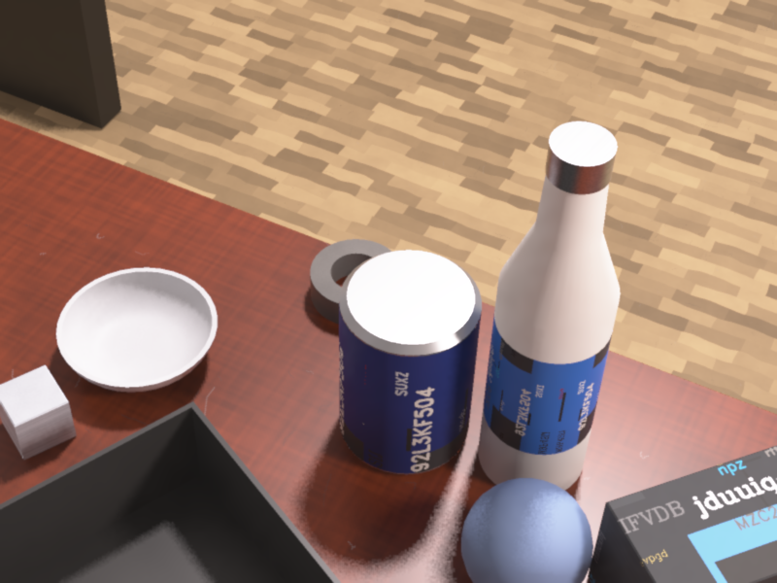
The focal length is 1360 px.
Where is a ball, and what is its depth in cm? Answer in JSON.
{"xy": [526, 535], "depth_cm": 65.8}
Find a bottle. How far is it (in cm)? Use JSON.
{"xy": [553, 320], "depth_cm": 64.6}
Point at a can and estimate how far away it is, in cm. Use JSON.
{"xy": [407, 360], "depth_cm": 68.2}
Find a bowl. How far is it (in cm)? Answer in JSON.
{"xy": [137, 328], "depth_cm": 82.2}
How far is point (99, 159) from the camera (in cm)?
93.1
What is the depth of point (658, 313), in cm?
176.7
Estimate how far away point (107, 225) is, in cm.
88.8
